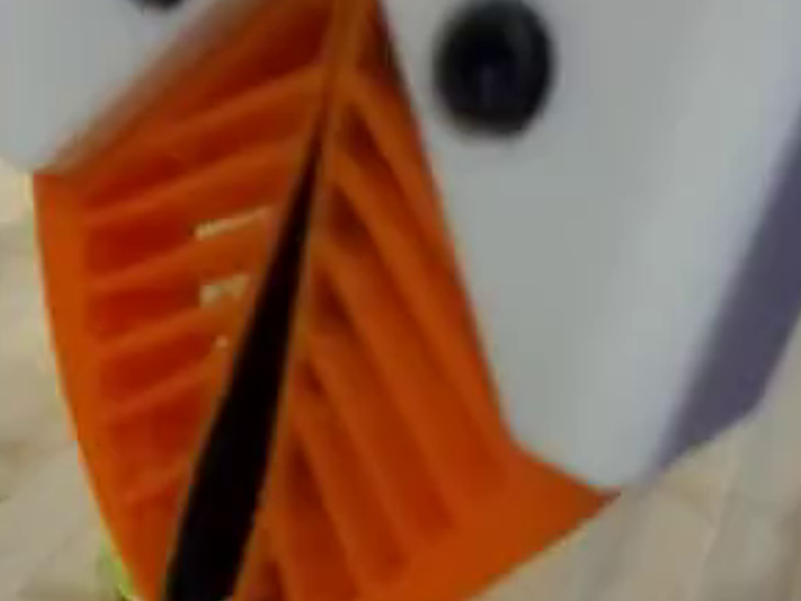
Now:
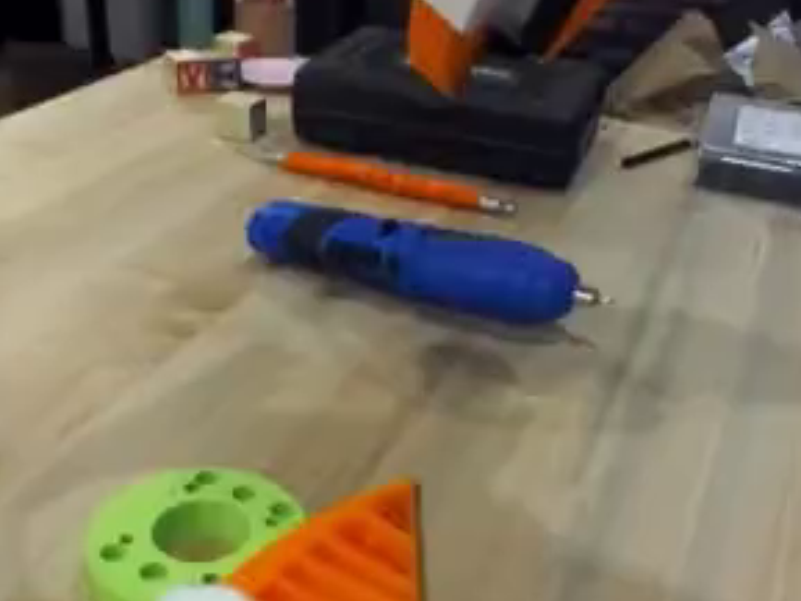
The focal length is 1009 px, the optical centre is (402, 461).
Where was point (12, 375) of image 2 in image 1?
[39, 362]
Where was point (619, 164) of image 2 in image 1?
hidden
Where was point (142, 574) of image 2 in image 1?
hidden
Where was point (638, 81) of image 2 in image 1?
hidden
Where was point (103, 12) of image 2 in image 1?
hidden
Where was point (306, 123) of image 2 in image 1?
hidden
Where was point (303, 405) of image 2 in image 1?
hidden
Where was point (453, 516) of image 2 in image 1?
hidden
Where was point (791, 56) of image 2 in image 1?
out of view
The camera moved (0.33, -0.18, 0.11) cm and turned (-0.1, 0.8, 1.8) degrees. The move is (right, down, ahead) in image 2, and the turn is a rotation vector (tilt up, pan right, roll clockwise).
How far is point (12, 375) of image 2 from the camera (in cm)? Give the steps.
Same point in image 1: (39, 362)
Lens distortion: small
With the camera's turn undone = (39, 362) rotated by (0.1, -0.8, -1.8) degrees = (20, 371)
Disparity in x = 20 - 12 = 8 px, too small to triangulate
Depth ≈ 51.3 cm
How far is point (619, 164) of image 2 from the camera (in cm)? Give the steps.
Same point in image 1: hidden, so can't triangulate
Depth ≈ 84.0 cm
